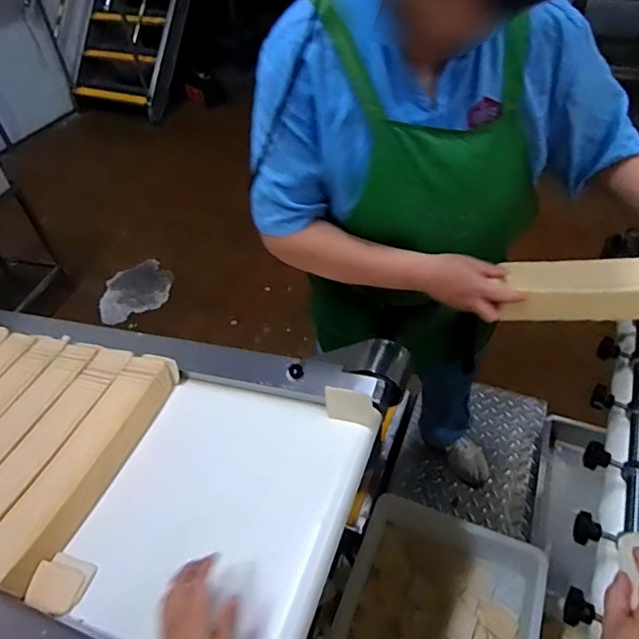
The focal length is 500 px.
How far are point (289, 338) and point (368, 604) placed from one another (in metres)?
1.247

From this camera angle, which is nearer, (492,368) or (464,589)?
(464,589)

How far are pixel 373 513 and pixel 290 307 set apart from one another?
118.2 centimetres

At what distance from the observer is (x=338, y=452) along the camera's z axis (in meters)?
0.766

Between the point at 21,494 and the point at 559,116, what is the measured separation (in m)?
0.966

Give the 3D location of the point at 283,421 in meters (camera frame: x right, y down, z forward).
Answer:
(-0.059, 0.170, 0.841)

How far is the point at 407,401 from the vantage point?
1748 mm

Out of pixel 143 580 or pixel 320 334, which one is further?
pixel 320 334

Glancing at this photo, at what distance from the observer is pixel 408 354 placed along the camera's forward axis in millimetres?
882

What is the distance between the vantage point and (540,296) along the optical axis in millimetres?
699

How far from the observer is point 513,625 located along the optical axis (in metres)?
1.169

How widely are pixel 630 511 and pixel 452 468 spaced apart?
3.300 ft

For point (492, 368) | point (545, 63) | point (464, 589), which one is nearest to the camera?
point (545, 63)

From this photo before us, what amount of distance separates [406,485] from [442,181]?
1.181 meters

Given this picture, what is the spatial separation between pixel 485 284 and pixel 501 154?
174mm

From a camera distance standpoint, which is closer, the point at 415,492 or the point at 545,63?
the point at 545,63

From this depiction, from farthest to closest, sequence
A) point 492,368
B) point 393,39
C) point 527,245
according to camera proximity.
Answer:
point 492,368
point 527,245
point 393,39

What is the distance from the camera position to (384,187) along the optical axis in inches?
27.13

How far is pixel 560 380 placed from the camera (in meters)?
1.940

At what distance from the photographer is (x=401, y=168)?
2.188ft

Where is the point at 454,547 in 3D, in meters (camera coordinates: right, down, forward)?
(0.334, 0.560, 1.247)

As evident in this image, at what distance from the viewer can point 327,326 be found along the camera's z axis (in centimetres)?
106.5

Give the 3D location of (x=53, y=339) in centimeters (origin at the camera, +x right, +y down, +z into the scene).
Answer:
(-53.2, 3.9, 101.0)
